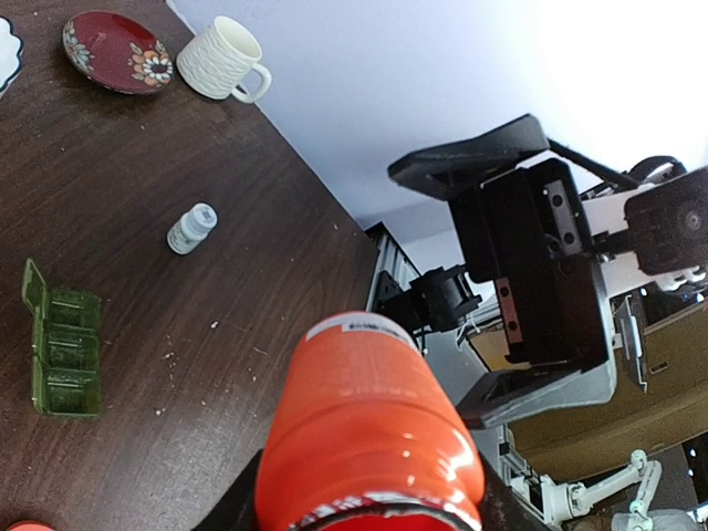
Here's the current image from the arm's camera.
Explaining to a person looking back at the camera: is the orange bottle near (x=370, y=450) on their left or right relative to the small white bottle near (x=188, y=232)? left
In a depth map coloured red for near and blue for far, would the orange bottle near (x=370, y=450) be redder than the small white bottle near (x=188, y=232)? yes
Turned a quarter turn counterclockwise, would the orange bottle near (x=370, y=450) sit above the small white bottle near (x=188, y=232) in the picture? yes
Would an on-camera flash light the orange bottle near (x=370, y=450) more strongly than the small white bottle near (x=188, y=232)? yes
